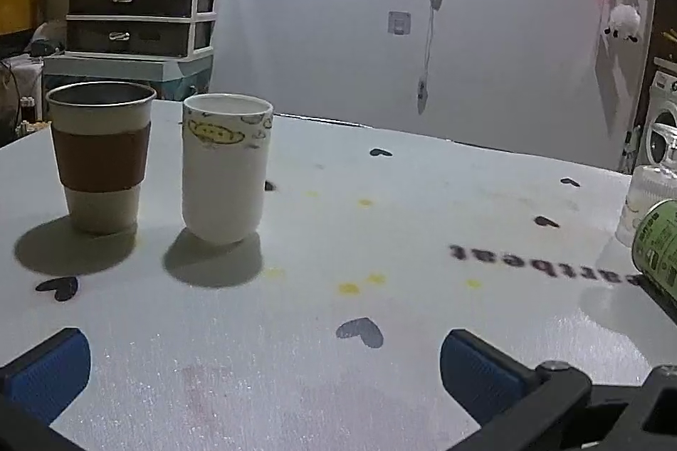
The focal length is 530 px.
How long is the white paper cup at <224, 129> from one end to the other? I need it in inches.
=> 4.2
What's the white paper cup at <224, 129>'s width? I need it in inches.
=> 2.2
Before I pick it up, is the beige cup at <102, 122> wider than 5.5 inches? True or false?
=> false
